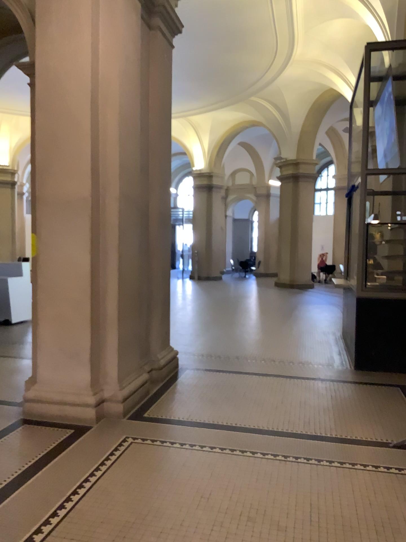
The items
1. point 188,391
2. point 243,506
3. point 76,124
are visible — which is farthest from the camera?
point 188,391

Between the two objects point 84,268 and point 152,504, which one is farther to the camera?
point 84,268

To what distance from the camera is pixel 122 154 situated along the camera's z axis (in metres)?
4.19

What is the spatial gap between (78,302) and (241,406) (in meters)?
1.82

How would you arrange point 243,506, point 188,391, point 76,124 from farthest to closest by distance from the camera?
point 188,391 > point 76,124 > point 243,506

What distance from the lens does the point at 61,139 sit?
3.98 meters

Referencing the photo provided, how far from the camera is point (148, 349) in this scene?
4.95 m

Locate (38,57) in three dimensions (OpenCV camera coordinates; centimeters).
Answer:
(-146, -185, 405)

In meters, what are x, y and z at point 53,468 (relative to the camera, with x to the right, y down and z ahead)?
(-1.04, 1.41, 3.16)

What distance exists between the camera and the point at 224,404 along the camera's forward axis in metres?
4.39

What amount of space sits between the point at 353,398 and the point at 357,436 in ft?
2.94

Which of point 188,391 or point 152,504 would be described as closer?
point 152,504

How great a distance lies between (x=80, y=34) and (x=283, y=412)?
3.86 metres

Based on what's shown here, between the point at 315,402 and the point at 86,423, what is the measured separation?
2.19 meters

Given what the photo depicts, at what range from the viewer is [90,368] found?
13.6 feet

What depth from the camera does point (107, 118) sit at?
13.4ft

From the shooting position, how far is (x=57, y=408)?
4.03 m

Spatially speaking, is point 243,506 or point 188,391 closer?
point 243,506

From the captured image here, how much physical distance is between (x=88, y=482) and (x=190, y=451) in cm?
81

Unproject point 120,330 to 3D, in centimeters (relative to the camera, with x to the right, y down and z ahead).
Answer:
(-80, 64, 448)

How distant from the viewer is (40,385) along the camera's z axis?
4109 millimetres

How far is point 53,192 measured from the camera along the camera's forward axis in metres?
4.04

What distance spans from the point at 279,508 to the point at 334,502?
1.17 feet
